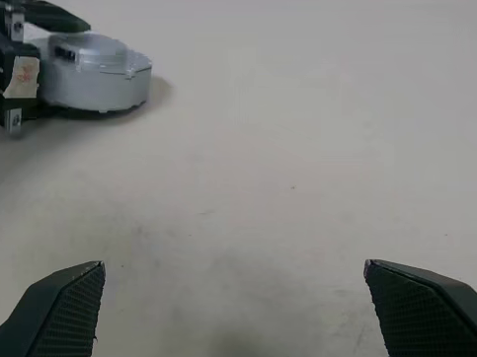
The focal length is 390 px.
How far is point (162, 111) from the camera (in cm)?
27.7
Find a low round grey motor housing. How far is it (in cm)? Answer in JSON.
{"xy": [108, 90], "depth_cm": 26.1}
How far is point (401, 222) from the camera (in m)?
0.179
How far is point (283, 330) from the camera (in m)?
0.149
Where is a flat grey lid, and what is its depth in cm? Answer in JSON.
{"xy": [98, 59], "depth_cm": 24.9}
